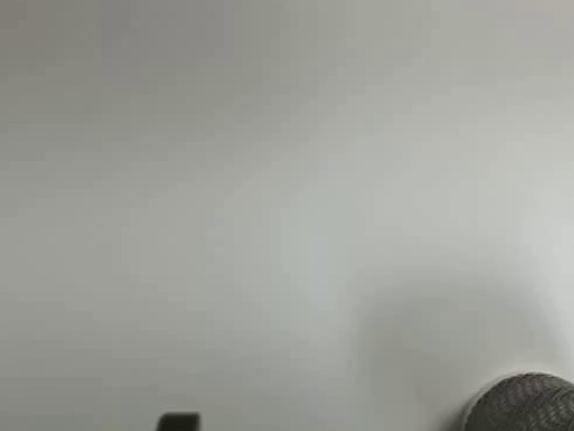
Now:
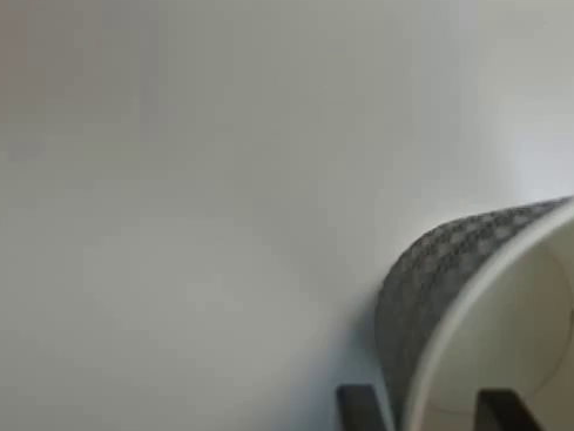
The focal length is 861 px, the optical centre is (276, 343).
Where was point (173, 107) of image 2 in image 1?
[357, 280]
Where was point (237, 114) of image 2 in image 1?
[397, 288]
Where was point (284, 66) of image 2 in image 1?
[432, 262]
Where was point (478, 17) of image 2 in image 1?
[559, 244]
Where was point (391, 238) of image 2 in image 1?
[483, 375]
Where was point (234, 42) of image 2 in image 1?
[402, 244]
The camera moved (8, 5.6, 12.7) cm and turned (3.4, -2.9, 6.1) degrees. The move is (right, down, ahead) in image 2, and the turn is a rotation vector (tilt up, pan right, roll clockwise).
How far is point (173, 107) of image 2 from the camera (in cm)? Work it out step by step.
In image 1: (357, 280)
Lens distortion: small
Corrected for the turn = (357, 280) rotated by (-3.4, 2.9, -6.1) degrees = (396, 320)
Shift in x = 396 - 173 = 223 px
Pixels from centre = 396 - 276 = 120 px
Depth = (focal length * move right - pixels from centre * move ahead) / shift = (861 * 8 - 120 * 12.7) / 223 = (6888 - 1524) / 223 = 5364 / 223 = 24.1 cm
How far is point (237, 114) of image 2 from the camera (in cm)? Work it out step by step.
In image 1: (397, 288)
Lens distortion: small
Corrected for the turn = (397, 288) rotated by (-3.4, 2.9, -6.1) degrees = (437, 324)
Shift in y = 324 - 114 = 210 px
Pixels from centre = 324 - 343 = -19 px
Depth = (focal length * move down - pixels from centre * move ahead) / shift = (861 * 5.6 - (-19) * 12.7) / 210 = (4821.6 - (-241.3)) / 210 = 5062.9 / 210 = 24.1 cm
